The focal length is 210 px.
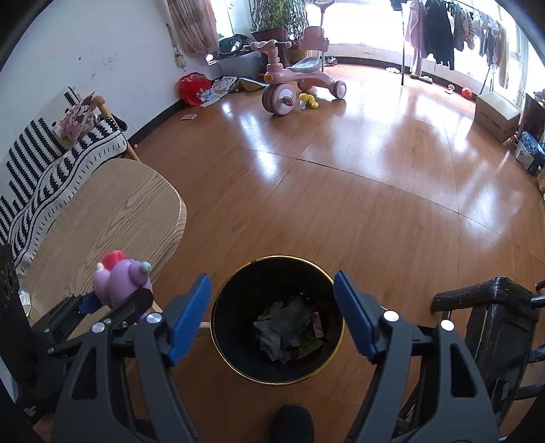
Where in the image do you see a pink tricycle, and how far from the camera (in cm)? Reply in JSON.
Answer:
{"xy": [287, 88], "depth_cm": 113.3}

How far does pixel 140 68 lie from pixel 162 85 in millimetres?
329

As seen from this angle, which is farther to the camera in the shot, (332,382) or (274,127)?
(274,127)

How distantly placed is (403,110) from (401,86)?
703mm

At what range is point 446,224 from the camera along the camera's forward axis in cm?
61.3

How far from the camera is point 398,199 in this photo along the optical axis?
0.726 metres

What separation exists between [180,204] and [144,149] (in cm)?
166.3

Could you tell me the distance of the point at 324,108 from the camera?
1.260 metres

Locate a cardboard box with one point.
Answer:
[497,112]

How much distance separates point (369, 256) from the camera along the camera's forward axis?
2.037 ft

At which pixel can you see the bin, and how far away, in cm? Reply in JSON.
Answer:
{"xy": [218, 307], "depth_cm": 36.6}

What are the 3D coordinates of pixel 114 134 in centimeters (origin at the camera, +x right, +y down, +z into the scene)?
(-85.6, -47.9, 80.3)

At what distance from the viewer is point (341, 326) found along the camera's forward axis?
1.020ft

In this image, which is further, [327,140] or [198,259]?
[327,140]

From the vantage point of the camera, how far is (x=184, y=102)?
1.821 meters

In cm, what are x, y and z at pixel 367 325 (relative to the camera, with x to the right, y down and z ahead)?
(3.8, 4.1, 7.0)

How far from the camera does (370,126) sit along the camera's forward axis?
1056mm

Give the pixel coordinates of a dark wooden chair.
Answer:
(494,324)

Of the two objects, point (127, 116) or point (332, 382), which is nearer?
point (332, 382)

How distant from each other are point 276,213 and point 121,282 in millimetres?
686

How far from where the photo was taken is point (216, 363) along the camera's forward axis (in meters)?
0.503
